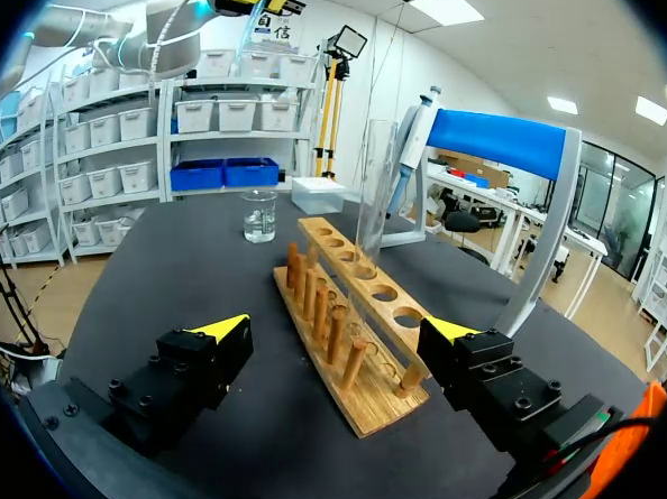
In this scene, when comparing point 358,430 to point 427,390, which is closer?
point 358,430

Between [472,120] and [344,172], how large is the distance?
242.6 cm

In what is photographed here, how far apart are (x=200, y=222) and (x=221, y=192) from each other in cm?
130.4

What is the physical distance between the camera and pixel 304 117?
77.51 inches

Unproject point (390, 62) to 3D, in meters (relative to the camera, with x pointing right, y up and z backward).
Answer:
(0.683, 2.258, -2.144)

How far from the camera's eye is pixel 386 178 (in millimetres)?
164

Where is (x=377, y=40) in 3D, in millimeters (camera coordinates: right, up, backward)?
(514, 2437, -1933)

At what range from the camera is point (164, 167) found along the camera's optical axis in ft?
4.40

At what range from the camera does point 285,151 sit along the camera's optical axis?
2189mm

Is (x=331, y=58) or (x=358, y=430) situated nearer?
(x=358, y=430)

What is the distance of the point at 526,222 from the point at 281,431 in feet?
14.75

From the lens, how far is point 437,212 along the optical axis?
9.104ft

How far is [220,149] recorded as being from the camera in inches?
75.31

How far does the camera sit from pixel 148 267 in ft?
0.97

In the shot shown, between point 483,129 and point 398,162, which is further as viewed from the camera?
point 398,162

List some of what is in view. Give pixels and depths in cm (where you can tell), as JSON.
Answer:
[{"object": "wooden rack", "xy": [361, 400], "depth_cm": 16.0}, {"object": "glass test tube", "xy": [374, 187]}]

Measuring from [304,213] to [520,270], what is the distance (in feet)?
8.64

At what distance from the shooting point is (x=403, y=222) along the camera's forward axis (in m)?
0.59
